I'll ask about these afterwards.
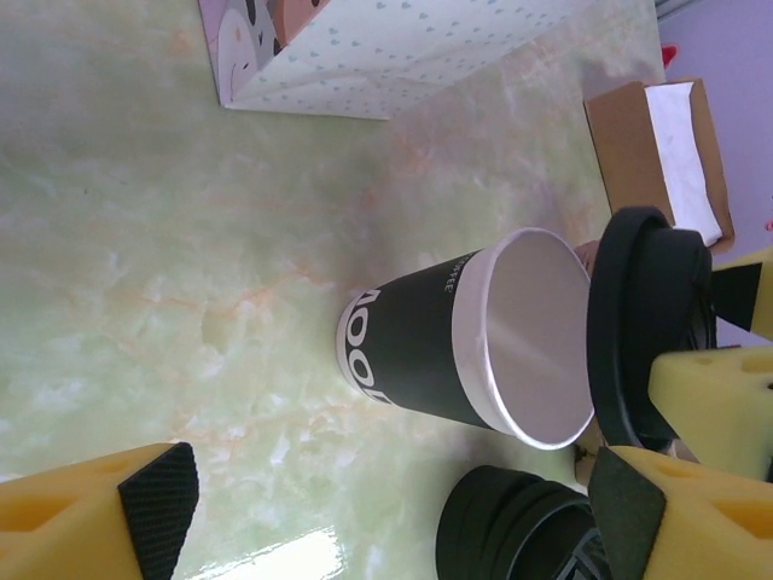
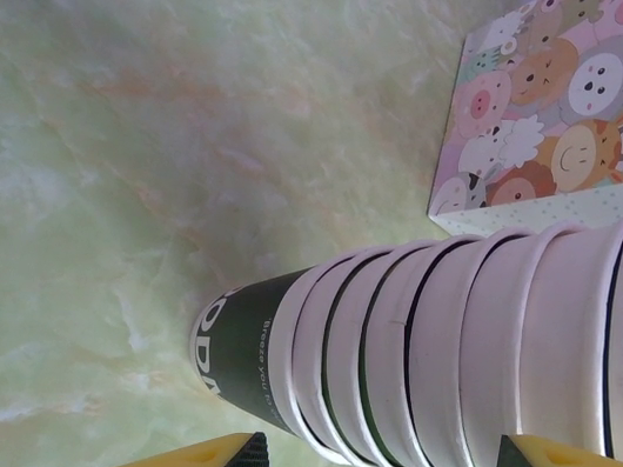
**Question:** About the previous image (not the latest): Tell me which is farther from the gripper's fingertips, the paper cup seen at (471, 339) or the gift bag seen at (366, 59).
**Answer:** The gift bag.

